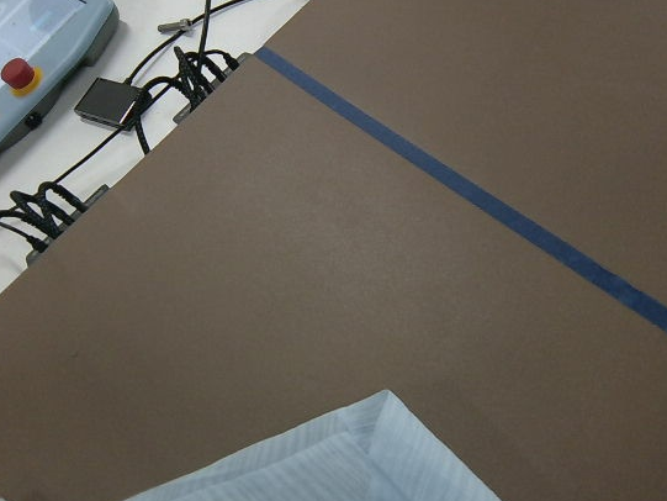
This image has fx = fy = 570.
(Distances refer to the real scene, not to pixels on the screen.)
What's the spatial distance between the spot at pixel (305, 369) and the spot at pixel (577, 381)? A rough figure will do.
127 mm
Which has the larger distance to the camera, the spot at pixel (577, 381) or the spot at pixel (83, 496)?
the spot at pixel (83, 496)
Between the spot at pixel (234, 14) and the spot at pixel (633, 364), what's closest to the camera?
the spot at pixel (633, 364)
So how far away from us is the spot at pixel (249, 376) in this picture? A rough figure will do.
292 mm
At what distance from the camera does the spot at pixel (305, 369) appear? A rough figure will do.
285 mm
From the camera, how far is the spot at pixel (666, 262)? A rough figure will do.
258 mm
